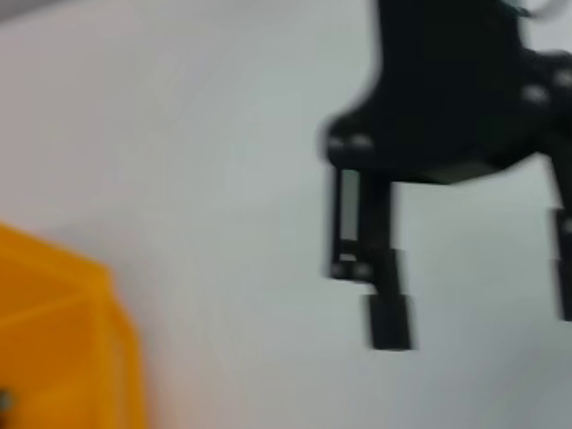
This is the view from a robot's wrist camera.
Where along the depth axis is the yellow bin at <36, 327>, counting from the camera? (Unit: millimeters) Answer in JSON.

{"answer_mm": 480}

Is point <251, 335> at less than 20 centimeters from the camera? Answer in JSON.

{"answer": false}

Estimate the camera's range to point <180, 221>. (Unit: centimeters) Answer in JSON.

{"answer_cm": 57.3}

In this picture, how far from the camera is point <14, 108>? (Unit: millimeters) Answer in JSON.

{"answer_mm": 677}

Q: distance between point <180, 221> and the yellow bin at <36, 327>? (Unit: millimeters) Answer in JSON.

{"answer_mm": 119}

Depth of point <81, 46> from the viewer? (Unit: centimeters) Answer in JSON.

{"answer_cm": 69.9}

